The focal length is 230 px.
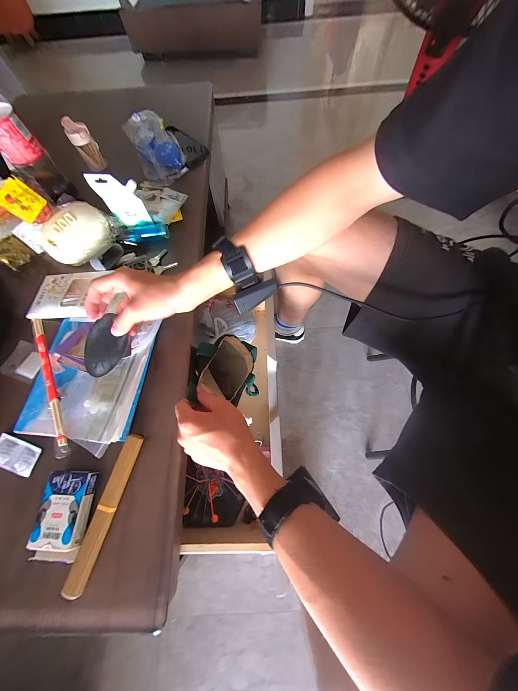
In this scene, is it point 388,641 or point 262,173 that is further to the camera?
point 262,173

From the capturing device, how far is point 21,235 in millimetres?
463

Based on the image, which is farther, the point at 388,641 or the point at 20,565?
the point at 20,565

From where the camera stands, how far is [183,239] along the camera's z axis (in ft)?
1.72

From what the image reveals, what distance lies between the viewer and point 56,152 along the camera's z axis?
0.80 metres

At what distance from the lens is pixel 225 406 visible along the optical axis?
327 mm

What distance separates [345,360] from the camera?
82.9cm

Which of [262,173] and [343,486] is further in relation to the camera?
[262,173]

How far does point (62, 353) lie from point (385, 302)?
0.54 metres

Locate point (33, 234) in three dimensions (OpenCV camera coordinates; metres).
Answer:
(-0.468, -0.231, 0.475)

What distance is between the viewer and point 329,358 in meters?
0.84

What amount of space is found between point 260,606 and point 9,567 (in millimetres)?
592

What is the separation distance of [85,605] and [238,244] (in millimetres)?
487

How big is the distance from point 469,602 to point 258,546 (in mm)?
293

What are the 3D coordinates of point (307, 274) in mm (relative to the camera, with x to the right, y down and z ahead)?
(97, -141, 457)

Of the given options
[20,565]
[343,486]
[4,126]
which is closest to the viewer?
[20,565]

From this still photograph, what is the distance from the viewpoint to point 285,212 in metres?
0.29

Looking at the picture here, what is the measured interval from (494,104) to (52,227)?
64.9 centimetres

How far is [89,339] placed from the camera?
0.36 meters

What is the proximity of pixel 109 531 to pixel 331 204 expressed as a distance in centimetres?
51.0

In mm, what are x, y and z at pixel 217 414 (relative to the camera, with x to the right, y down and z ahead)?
(-56, 95, 313)

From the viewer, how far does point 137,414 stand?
0.37m

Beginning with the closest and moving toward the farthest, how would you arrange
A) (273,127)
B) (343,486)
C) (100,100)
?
(343,486), (100,100), (273,127)
